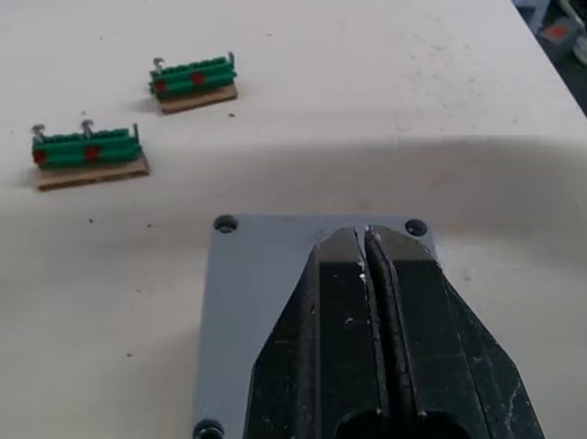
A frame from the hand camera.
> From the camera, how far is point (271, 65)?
Approx. 334 mm.
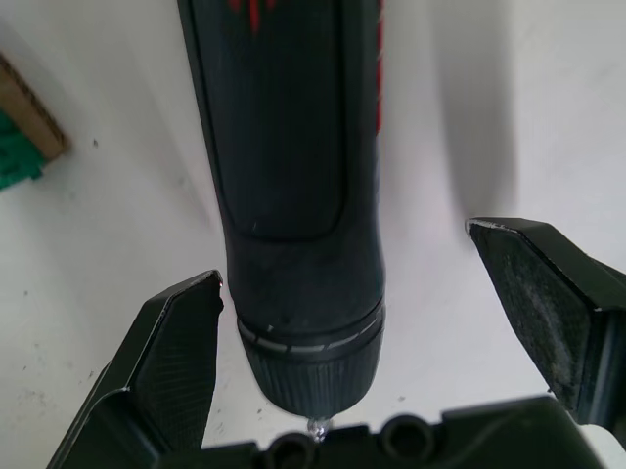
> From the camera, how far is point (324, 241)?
Approx. 79 mm.
